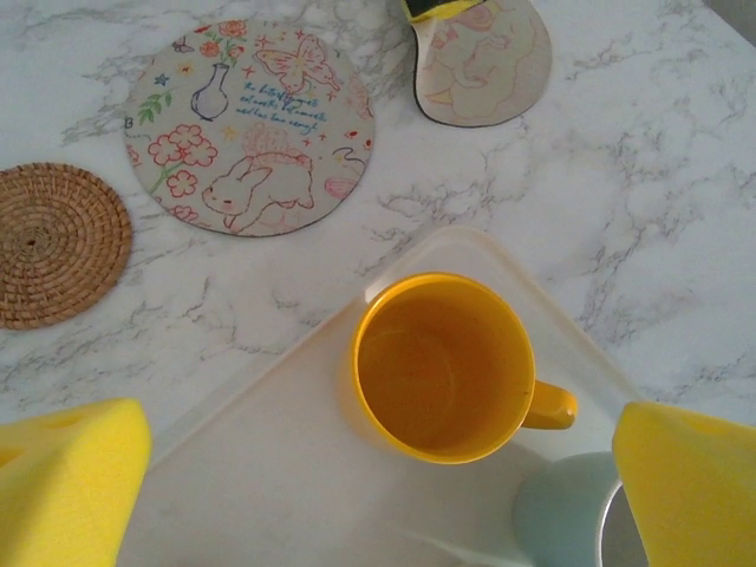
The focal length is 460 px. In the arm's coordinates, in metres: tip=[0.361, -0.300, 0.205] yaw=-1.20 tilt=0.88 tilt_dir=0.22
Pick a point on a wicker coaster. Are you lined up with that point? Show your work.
Wicker coaster: pixel (64, 221)
Spot straight below the gripper: (325, 440)
Error right in the picture ≈ -0.168 m
Error up in the picture ≈ 0.125 m
Picture right, in the arm's axes = (cos(yaw), sin(yaw)) = (cos(-1.20), sin(-1.20)) = (0.362, -0.932)
Picture up, in the arm's axes = (-sin(yaw), cos(yaw)) = (0.932, 0.362)
Move = error right × picture right + error up × picture up = -0.168 × (0.362, -0.932) + 0.125 × (0.932, 0.362) = (0.056, 0.202) m
New position = tip + move = (0.361, -0.300) + (0.056, 0.202) = (0.417, -0.098) m
Length of the move = √(0.056² + 0.202²) = 0.210 m
Lined up (within 0.02 m)? 0.210 ≥ 0.02, so no
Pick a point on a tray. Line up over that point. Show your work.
Tray: pixel (272, 483)
Spot straight below the gripper: (325, 440)
Error right in the picture ≈ -0.028 m
Error up in the picture ≈ -0.023 m
Picture right, in the arm's axes = (cos(yaw), sin(yaw)) = (cos(-1.20), sin(-1.20)) = (0.362, -0.932)
Picture up, in the arm's axes = (-sin(yaw), cos(yaw)) = (0.932, 0.362)
Move = error right × picture right + error up × picture up = -0.028 × (0.362, -0.932) + (-0.023) × (0.932, 0.362) = (-0.032, 0.018) m
New position = tip + move = (0.361, -0.300) + (-0.032, 0.018) = (0.329, -0.282) m
Length of the move = √((-0.032)² + 0.018²) = 0.037 m
Lined up before moving (within 0.02 m)? 0.037 ≥ 0.02, so no
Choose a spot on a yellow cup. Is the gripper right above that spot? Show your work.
Yellow cup: pixel (440, 384)
Spot straight below the gripper: (325, 440)
Error right in the picture ≈ 0.067 m
Error up in the picture ≈ 0.033 m
Picture right, in the arm's axes = (cos(yaw), sin(yaw)) = (cos(-1.20), sin(-1.20)) = (0.362, -0.932)
Picture up, in the arm's axes = (-sin(yaw), cos(yaw)) = (0.932, 0.362)
Move = error right × picture right + error up × picture up = 0.067 × (0.362, -0.932) + 0.033 × (0.932, 0.362) = (0.055, -0.050) m
New position = tip + move = (0.361, -0.300) + (0.055, -0.050) = (0.416, -0.350) m
Length of the move = √(0.055² + (-0.050)²) = 0.074 m
Lined up (within 0.02 m)? 0.074 ≥ 0.02, so no
